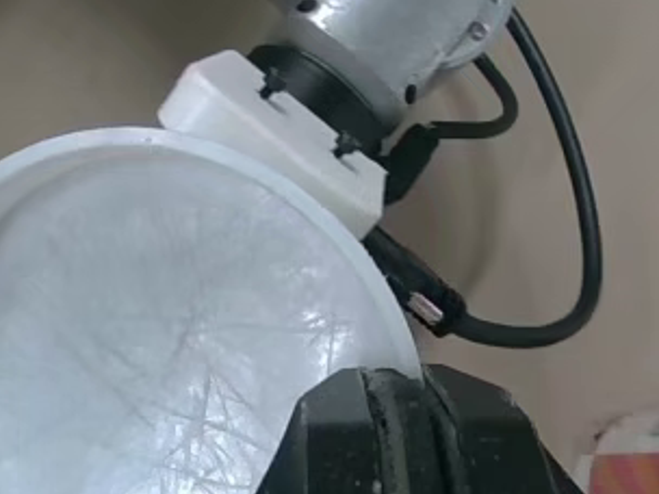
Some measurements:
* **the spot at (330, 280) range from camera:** 4 inches
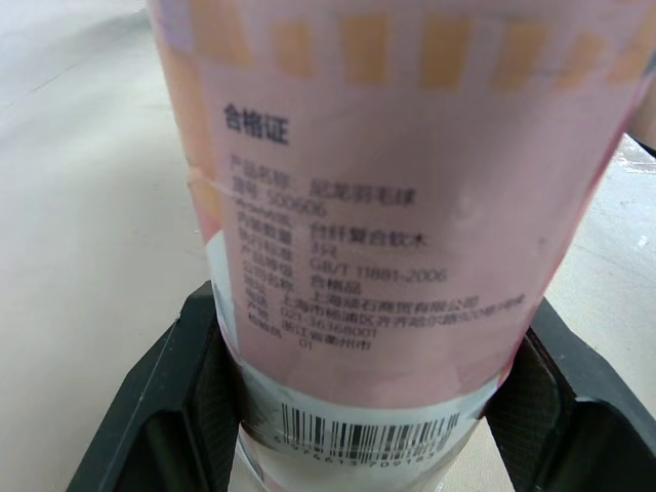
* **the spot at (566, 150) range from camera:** 2 inches
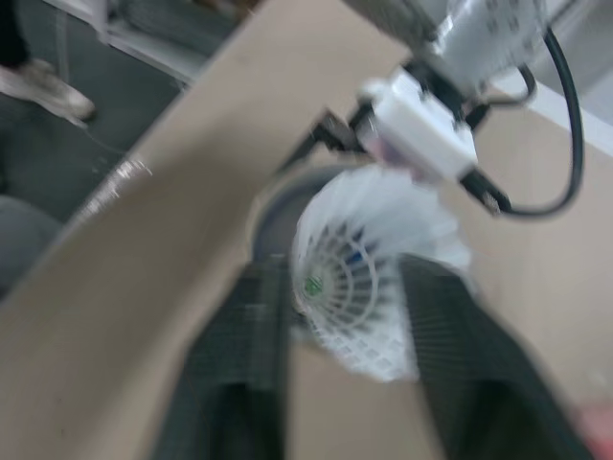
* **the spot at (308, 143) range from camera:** 9 inches
